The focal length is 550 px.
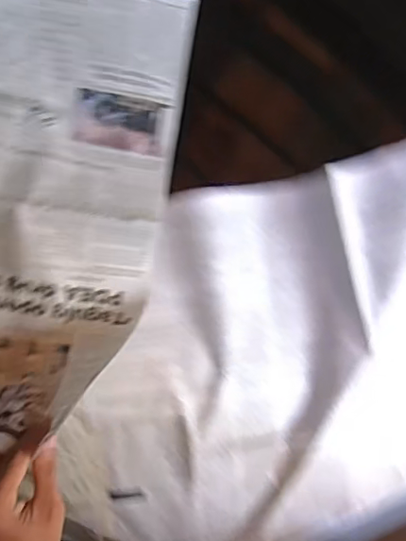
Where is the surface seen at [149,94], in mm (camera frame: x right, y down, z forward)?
(-58, -175, 589)

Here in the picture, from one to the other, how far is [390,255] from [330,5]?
5.473 ft

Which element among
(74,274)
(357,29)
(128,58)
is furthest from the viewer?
(357,29)

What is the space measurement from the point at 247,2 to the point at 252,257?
1.866m

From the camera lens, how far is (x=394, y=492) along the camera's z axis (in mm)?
704

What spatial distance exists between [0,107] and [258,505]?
0.503 meters

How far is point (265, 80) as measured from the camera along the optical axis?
229.3 cm

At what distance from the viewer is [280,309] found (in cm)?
61.6

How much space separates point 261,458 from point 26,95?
452 millimetres

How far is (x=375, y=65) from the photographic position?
1.992 meters

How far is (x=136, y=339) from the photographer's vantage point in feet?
1.856

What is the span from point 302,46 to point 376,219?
5.664 feet

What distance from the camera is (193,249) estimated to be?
0.587 m

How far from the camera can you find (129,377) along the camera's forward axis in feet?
1.856

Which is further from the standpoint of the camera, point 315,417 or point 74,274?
point 315,417

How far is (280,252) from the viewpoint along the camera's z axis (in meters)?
0.620

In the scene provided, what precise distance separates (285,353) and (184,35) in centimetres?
35.3

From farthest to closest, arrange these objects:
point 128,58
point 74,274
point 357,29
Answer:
point 357,29 → point 128,58 → point 74,274

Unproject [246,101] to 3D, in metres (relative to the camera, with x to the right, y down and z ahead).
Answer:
(0.159, -0.657, 2.368)

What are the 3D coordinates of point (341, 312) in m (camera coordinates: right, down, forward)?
(0.145, 0.050, 0.621)

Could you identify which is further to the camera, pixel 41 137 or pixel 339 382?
pixel 339 382

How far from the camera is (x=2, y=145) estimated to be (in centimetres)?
52.4

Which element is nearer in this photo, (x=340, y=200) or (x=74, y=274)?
(x=74, y=274)
